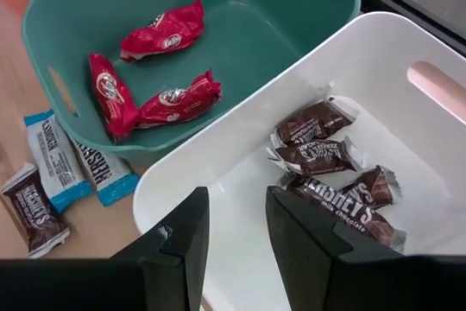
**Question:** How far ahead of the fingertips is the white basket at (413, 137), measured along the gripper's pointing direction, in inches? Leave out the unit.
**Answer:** 4

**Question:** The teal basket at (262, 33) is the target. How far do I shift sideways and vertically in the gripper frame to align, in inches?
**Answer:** 1 right, 3 up

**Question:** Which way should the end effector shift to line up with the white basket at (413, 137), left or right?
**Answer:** right

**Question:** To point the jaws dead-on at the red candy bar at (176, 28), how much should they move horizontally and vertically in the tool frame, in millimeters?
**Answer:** 48 left, 72 up

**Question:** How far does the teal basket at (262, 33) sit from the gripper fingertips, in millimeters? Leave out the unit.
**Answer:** 206

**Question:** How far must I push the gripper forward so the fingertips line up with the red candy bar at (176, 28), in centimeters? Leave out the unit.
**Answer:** 18

